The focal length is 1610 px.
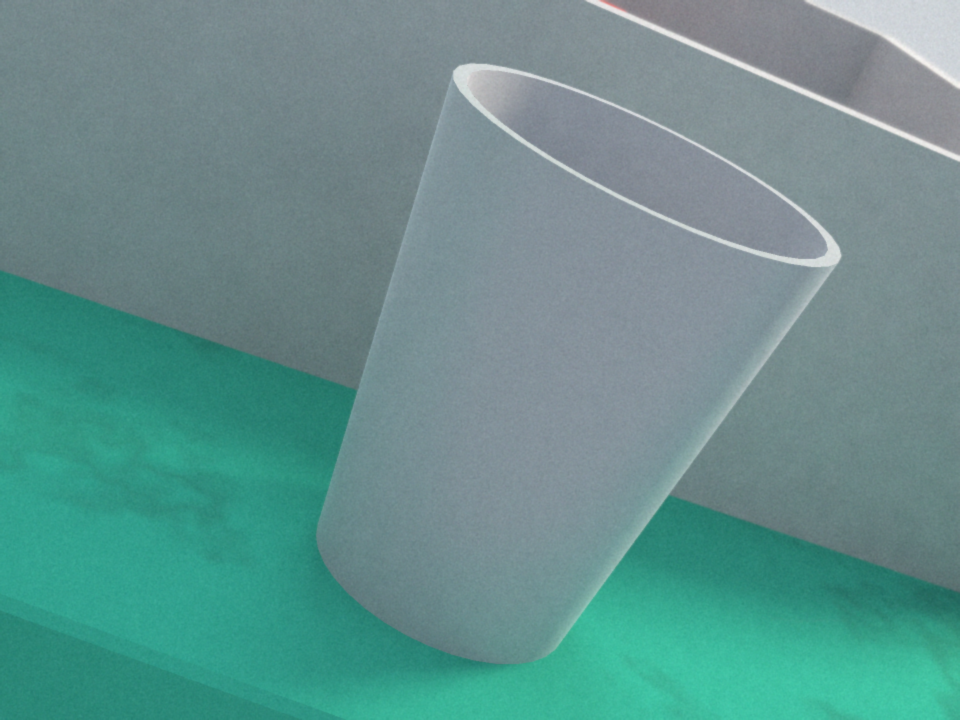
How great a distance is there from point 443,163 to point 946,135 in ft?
1.254

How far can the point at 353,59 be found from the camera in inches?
15.72

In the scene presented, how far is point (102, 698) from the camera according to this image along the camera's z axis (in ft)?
0.975

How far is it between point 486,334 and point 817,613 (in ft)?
0.570

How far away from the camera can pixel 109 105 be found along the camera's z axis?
1.299ft

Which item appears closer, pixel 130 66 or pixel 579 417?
pixel 579 417

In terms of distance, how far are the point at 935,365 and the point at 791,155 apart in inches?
3.18

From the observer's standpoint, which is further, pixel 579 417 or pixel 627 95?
pixel 627 95

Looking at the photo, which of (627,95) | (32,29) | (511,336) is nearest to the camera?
(511,336)

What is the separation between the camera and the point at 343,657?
1.049 ft

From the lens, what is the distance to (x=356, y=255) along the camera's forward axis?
0.422 m

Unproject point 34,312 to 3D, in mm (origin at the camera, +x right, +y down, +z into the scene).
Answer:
(-110, -12, 397)

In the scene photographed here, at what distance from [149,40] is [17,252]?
0.214 ft

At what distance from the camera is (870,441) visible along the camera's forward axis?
46.8 centimetres

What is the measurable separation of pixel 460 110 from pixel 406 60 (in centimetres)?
9.6

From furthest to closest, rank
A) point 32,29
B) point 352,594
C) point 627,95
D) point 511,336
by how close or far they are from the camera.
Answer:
1. point 627,95
2. point 32,29
3. point 352,594
4. point 511,336

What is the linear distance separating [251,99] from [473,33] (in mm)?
58

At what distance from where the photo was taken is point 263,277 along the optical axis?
0.421m

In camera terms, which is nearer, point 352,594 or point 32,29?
point 352,594

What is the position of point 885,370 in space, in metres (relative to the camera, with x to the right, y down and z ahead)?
(0.116, 0.003, 0.458)

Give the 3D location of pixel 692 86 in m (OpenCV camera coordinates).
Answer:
(0.055, -0.070, 0.414)

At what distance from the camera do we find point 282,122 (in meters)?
0.404

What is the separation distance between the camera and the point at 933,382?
1.516 ft
